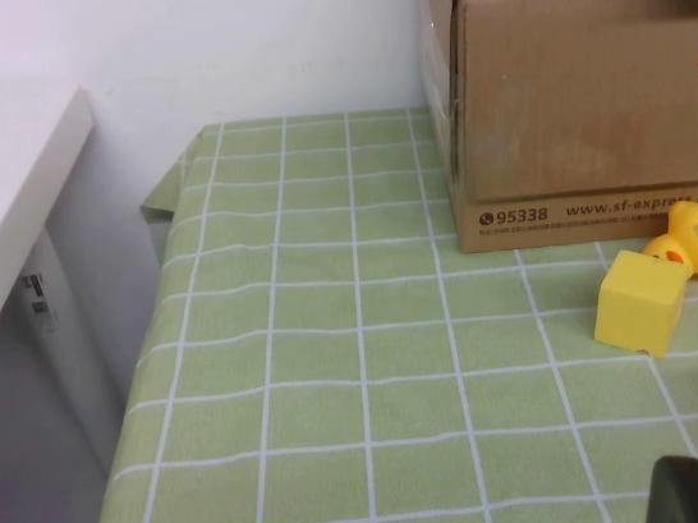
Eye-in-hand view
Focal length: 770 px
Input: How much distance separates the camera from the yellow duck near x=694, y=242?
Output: The depth is 40.5 centimetres.
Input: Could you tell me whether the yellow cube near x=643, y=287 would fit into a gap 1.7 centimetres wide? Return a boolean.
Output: false
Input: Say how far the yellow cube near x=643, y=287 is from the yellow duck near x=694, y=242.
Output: I get 5.4 centimetres.
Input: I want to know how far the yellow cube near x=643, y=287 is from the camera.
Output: I'd say 37.4 centimetres.
